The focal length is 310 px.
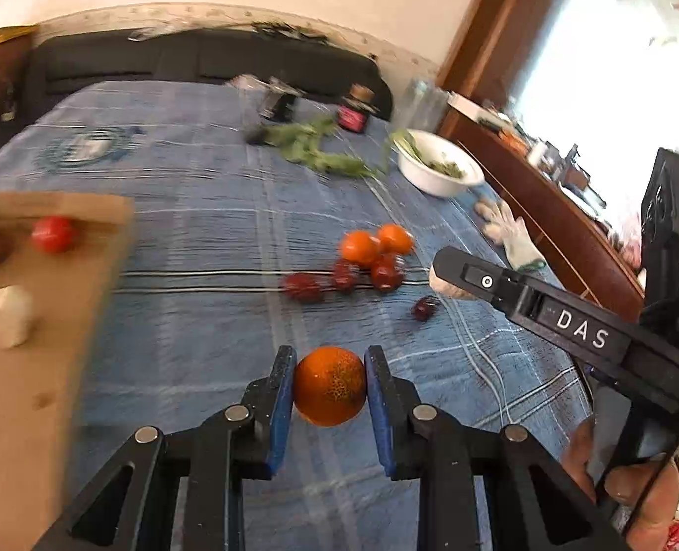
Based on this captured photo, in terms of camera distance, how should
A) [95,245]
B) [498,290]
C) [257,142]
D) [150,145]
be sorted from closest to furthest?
1. [498,290]
2. [95,245]
3. [150,145]
4. [257,142]

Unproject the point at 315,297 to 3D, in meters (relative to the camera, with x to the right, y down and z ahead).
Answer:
(-0.017, 0.015, 0.218)

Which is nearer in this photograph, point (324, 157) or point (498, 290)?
point (498, 290)

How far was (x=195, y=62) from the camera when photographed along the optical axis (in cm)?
91.0

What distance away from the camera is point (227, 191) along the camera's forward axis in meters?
0.279

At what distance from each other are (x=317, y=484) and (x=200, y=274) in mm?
158

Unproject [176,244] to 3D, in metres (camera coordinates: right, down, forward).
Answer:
(-0.127, -0.024, 0.213)

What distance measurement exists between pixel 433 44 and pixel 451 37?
0.134 m

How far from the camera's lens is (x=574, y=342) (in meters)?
0.075

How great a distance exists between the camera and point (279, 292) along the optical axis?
0.218 meters

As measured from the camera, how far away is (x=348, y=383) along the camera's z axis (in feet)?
0.350

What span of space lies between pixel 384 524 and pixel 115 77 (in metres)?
1.521

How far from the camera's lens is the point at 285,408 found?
3.49 inches

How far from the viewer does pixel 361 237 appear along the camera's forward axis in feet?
0.830

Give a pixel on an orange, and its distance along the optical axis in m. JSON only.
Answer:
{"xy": [329, 385], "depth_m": 0.104}

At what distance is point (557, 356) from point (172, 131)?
1.829ft

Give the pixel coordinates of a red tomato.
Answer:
[52,234]

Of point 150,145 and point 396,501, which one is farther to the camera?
point 150,145

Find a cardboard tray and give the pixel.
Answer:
(12, 389)

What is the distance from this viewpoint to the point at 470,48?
97.7 centimetres

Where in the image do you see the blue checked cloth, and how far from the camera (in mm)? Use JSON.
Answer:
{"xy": [215, 201], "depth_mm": 263}
